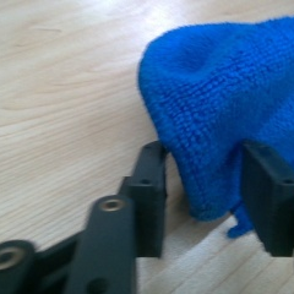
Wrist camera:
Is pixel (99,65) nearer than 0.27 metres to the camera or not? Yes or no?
yes

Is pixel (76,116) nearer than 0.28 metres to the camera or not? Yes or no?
yes

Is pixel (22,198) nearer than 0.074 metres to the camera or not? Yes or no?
no

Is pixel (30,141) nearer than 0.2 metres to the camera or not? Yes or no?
yes

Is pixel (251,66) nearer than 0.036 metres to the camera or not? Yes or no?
no

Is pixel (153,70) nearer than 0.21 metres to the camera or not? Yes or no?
yes

